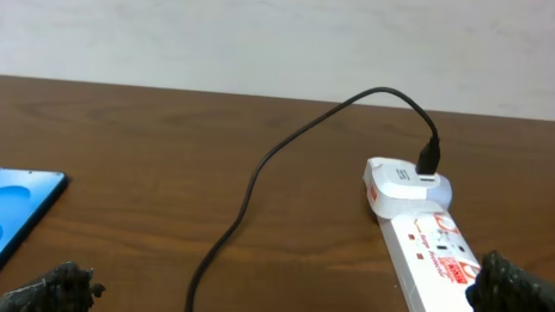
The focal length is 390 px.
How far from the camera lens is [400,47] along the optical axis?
1.915 feet

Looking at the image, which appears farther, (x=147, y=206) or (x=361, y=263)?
(x=147, y=206)

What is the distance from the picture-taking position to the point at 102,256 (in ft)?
1.029

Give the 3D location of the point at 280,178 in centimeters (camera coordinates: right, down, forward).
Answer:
(0.3, 2.5, 42.7)

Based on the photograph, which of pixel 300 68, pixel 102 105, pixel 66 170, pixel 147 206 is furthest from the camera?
pixel 300 68

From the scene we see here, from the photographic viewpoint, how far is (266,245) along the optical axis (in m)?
0.338

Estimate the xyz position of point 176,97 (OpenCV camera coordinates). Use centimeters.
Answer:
(-15.5, -9.0, 59.5)

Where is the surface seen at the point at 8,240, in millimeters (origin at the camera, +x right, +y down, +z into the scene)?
(-213, 67, 302)

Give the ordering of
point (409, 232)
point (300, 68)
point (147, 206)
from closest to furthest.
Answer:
point (409, 232), point (147, 206), point (300, 68)

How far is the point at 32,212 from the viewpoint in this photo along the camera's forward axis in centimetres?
33.3

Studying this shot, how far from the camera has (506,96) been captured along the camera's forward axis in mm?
624

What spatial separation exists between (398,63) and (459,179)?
22.5 centimetres

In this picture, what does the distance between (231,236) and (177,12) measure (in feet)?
1.189

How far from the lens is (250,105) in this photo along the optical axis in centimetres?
58.8

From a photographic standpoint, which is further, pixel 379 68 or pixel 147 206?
pixel 379 68

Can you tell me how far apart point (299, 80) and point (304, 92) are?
22mm

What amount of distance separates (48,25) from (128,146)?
0.861ft

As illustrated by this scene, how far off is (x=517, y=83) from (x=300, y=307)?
1.764 ft

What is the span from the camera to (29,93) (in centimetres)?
56.8

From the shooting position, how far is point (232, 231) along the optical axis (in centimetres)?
35.0

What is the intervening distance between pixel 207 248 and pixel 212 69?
0.347 metres

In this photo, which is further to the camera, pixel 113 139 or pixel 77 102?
pixel 77 102

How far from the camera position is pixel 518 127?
23.18 inches
